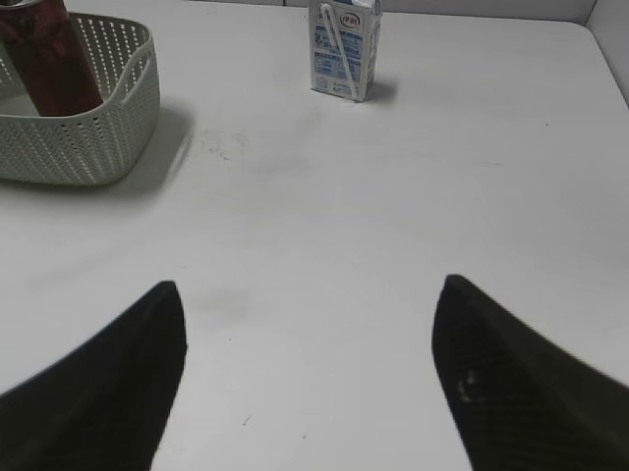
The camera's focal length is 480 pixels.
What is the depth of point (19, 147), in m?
0.373
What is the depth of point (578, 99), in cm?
51.0
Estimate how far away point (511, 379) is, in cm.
8.3
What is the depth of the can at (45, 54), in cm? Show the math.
True size: about 5.3 cm
Edges: (15, 68), (79, 40)
Apparent size = sqrt((79 - 15)^2 + (68 - 40)^2) = 70 px
Distance from the camera = focal length * true size / apparent size = 480 * 5.3 / 70 = 36.3 cm
